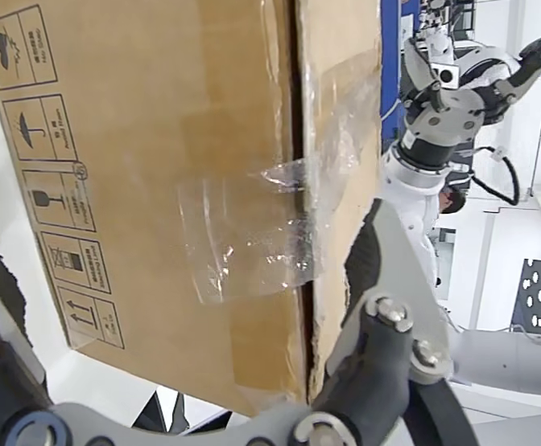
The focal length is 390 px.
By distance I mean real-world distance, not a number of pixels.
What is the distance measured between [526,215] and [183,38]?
780.6 centimetres

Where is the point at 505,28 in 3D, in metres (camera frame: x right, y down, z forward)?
(3.278, -2.728, 5.818)

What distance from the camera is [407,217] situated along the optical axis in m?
0.549

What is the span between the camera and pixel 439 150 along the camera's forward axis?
1.621ft

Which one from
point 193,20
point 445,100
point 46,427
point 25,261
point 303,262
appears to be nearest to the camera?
point 46,427

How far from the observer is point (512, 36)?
6090mm

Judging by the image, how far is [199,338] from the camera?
0.589 feet

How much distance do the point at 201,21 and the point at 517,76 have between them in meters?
0.448

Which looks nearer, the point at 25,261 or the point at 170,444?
the point at 170,444

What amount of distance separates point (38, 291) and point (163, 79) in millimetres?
156

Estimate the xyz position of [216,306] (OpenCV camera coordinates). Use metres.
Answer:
(-0.023, 0.036, 0.168)

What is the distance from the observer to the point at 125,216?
0.164 m

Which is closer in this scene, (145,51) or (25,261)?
(145,51)

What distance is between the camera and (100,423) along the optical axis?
5.9 cm

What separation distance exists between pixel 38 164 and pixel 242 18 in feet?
0.417

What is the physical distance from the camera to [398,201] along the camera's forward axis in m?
0.543

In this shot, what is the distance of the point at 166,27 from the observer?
12.2 cm

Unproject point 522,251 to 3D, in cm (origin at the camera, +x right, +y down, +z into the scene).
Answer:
(385.5, 41.4, 684.3)

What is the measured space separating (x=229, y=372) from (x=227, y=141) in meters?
0.108

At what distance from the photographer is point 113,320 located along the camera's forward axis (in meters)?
0.198

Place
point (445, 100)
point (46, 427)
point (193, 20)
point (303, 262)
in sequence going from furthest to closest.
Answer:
point (445, 100)
point (303, 262)
point (193, 20)
point (46, 427)

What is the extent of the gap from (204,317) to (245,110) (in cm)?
9.4

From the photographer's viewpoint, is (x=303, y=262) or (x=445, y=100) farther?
(x=445, y=100)
